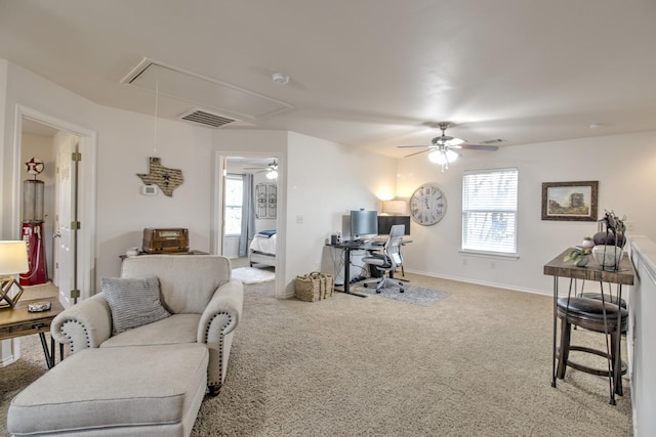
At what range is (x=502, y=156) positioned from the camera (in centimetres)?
552

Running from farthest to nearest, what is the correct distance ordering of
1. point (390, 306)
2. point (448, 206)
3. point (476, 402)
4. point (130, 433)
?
point (448, 206) → point (390, 306) → point (476, 402) → point (130, 433)

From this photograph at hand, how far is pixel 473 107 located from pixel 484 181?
2.59 metres

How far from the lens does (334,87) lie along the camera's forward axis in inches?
119

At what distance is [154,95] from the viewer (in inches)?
128

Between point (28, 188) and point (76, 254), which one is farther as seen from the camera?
point (28, 188)

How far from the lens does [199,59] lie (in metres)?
2.49

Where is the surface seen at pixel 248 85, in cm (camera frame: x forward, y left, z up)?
(297, 71, 120)

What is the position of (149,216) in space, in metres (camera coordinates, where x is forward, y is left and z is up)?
(4.02, 2.18, 0.02)

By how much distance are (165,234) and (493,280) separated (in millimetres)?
5115

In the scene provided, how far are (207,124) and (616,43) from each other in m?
3.99

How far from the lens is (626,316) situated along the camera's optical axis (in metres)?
2.37

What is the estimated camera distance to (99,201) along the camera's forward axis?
144 inches

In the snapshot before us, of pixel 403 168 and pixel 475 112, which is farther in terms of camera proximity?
pixel 403 168

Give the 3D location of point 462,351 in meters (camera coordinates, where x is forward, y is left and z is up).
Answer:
(3.03, -1.24, -1.22)

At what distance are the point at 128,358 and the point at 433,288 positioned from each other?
15.0 feet

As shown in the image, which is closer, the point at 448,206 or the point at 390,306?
the point at 390,306

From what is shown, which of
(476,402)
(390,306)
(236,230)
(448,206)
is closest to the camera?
(476,402)

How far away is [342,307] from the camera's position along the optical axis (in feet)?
14.2

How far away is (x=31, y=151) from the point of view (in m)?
5.30

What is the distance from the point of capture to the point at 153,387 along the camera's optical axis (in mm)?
1568

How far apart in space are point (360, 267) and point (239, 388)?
3825 millimetres

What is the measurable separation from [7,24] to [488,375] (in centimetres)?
412
